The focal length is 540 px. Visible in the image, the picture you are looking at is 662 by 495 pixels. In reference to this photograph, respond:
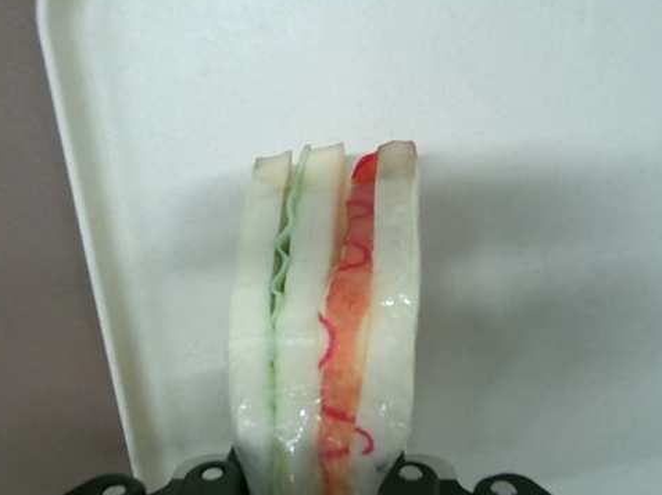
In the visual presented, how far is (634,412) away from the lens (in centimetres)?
21.4

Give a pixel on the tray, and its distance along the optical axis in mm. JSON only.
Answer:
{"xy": [584, 126], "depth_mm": 190}

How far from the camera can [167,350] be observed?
0.697 ft

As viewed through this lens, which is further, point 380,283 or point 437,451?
point 437,451

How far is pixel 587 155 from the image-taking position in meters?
0.192

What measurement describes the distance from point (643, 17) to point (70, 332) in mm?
241

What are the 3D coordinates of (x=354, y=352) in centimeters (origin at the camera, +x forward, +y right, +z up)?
(12.2, 0.6, -2.4)

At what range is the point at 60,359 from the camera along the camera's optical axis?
21.7cm

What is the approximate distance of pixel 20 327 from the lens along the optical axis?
0.705ft

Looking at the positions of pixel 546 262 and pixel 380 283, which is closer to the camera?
pixel 380 283

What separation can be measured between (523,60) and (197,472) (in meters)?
0.164

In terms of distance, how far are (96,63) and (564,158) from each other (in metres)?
0.168

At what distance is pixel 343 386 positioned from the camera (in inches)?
4.67

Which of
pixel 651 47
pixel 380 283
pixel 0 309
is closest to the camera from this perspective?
pixel 380 283

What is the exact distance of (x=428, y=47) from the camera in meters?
0.185

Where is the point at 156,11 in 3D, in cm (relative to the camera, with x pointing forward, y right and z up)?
(18.6, -5.8, 7.9)

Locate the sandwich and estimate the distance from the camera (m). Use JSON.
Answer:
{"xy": [329, 350], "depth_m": 0.123}

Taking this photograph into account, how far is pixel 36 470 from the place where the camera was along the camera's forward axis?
0.229 metres
